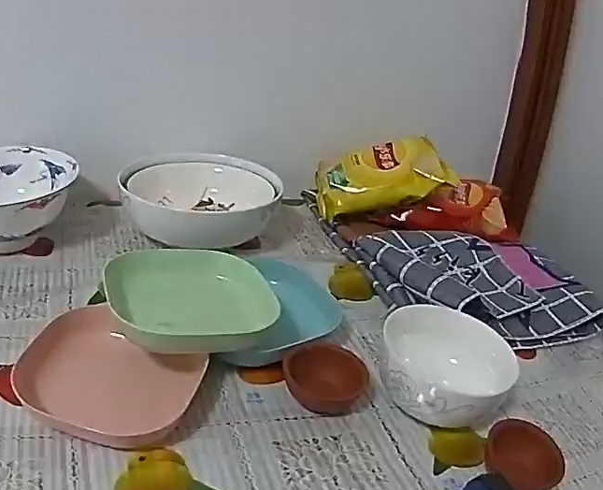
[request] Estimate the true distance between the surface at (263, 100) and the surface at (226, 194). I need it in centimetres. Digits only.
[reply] 14.1
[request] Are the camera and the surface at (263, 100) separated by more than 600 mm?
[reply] Yep.
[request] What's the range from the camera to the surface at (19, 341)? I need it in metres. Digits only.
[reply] 0.460
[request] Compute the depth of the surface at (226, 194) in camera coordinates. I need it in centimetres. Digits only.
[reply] 74.7
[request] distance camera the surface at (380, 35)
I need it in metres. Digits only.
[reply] 0.782
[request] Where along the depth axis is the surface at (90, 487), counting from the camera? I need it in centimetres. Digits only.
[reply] 34.6
